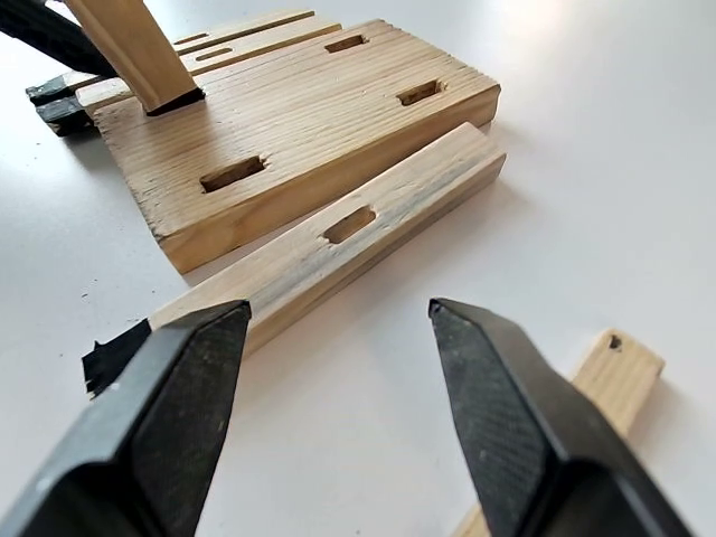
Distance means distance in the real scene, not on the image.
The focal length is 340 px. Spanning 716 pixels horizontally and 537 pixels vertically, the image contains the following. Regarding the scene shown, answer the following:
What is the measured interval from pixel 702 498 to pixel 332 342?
14.4cm

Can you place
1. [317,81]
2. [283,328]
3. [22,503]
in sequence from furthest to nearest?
[317,81]
[283,328]
[22,503]

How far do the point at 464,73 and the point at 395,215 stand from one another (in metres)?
0.119

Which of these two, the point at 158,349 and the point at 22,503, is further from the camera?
the point at 158,349

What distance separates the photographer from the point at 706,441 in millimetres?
123

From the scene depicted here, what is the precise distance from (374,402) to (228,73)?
22.1 cm

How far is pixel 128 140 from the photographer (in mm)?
187

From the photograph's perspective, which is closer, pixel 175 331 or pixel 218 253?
pixel 175 331

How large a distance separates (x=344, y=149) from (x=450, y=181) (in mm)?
56

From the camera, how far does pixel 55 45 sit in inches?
7.58

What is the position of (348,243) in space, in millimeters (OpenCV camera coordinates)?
(-2, -20, 152)

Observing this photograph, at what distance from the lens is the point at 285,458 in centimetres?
12.2

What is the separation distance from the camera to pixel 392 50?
0.226 metres

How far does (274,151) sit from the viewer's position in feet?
0.572

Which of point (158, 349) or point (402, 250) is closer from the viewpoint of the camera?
point (158, 349)

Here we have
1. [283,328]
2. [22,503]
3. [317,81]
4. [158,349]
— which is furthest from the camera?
[317,81]

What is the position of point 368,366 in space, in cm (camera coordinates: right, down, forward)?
(0.7, 3.2, 13.8)

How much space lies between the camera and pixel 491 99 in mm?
208

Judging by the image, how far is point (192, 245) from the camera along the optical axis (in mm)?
157

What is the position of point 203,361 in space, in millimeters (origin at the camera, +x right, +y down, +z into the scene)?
(-32, 16, 73)

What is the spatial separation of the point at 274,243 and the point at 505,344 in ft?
0.364

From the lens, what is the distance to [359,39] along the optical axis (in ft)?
0.794

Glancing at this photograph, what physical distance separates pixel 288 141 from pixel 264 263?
0.241ft
